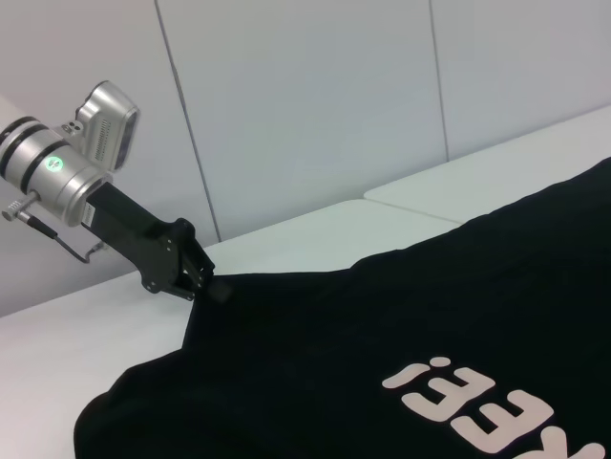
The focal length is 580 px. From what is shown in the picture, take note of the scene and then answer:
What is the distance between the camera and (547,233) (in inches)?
22.60

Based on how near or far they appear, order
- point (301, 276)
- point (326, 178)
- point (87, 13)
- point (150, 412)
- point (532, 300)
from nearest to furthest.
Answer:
1. point (150, 412)
2. point (532, 300)
3. point (301, 276)
4. point (87, 13)
5. point (326, 178)

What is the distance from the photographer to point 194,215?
0.780 metres

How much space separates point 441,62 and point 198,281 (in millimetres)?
551

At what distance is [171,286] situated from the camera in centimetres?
54.8

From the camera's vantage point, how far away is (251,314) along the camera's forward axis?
51.9cm

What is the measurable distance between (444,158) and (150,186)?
0.464 m

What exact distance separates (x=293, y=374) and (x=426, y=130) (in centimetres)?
59.0

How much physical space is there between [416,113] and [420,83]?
4.4 centimetres

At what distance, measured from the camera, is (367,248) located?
0.640 m

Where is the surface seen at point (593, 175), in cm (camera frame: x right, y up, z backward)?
(34.6, 6.8, -71.6)

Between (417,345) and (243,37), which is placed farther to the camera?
(243,37)

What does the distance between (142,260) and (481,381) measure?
12.74 inches

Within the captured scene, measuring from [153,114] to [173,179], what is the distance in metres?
0.086

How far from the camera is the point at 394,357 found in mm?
412

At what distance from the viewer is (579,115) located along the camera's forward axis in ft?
3.410

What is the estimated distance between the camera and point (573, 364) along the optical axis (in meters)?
0.365

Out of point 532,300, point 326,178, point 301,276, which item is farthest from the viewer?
point 326,178

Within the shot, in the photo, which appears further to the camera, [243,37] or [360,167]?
[360,167]

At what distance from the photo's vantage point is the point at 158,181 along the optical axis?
750 mm

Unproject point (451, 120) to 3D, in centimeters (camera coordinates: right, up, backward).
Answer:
(22.2, 17.4, -92.2)

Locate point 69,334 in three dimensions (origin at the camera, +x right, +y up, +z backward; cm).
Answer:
(-24.1, -10.3, -58.2)
